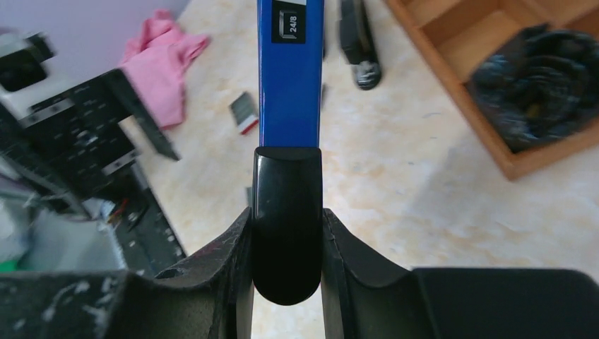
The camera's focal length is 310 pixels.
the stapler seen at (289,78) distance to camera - 0.113 meters
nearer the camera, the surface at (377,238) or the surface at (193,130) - The surface at (377,238)
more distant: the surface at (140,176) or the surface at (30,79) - The surface at (140,176)
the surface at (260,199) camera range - 0.113 meters
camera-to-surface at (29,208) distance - 0.866 meters
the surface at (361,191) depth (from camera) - 0.350 meters
